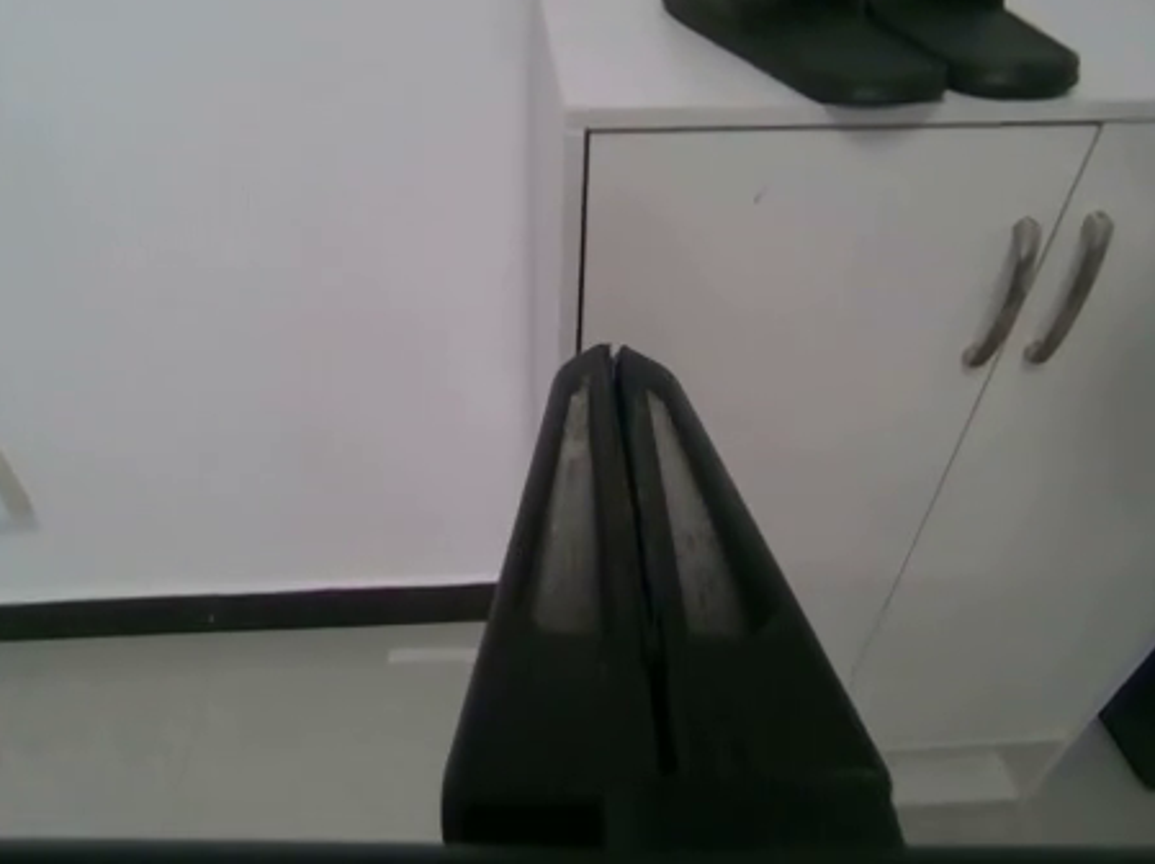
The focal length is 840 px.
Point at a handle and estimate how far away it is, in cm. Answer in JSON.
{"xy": [1025, 232], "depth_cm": 46.4}
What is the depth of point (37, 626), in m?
1.043
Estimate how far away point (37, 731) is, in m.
0.991
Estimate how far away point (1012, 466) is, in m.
0.597
